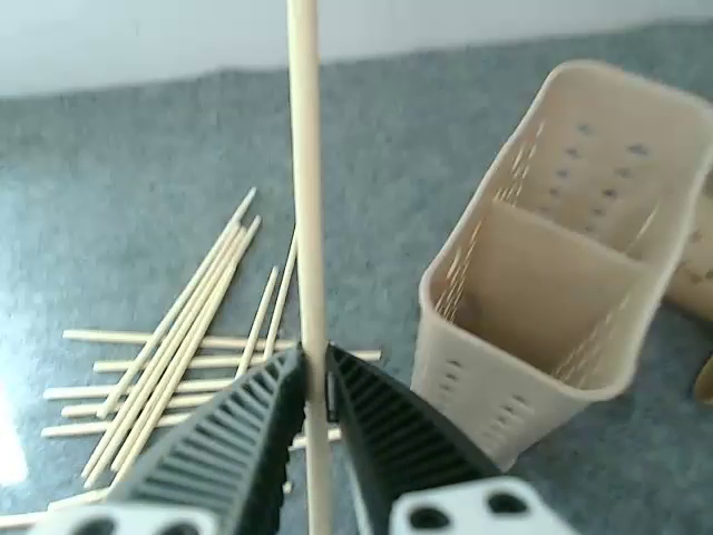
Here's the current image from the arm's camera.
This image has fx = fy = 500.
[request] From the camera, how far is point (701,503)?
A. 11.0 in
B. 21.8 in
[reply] A.
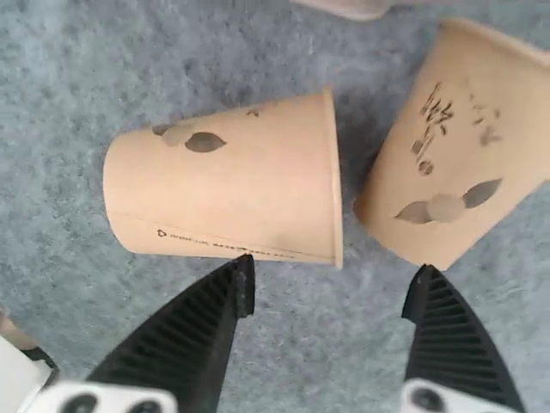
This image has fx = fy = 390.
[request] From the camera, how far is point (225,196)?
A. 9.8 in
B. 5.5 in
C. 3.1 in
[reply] B.
